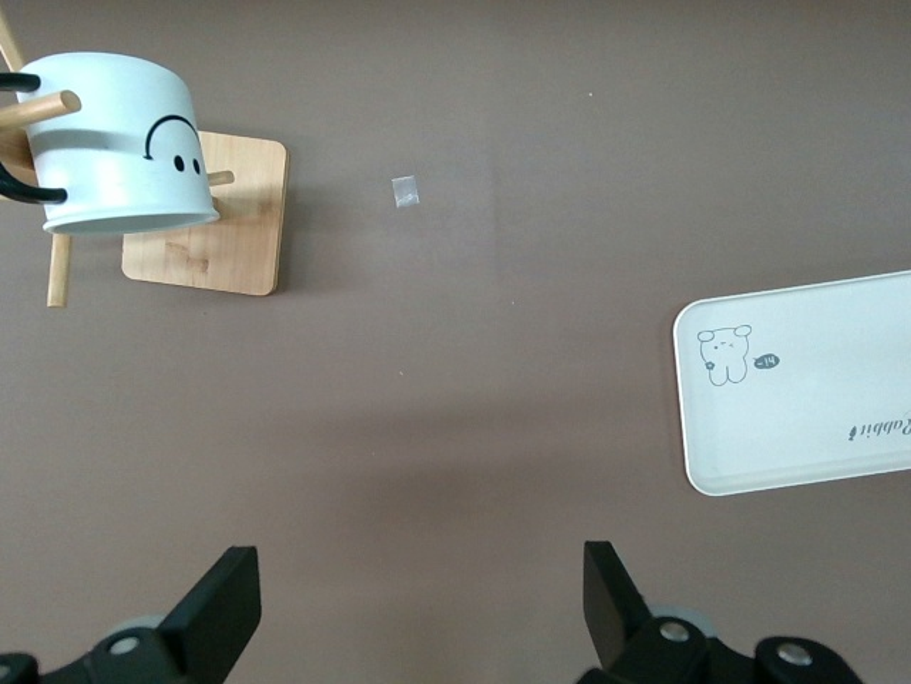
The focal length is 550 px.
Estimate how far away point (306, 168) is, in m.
0.57
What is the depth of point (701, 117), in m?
0.57
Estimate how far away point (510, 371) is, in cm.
59.5
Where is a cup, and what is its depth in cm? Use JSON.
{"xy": [118, 163], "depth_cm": 29.6}
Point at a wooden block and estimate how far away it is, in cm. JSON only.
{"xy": [229, 255], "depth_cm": 57.1}
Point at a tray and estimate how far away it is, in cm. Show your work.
Pixel: (794, 374)
Edge pixels: (787, 289), (813, 481)
Size in pixels = sqrt((813 - 787)^2 + (481 - 289)^2) = 194 px
True size: about 21.5 cm
Depth = focal length * true size / size in pixels = 550 * 21.5 / 194 = 61.0 cm
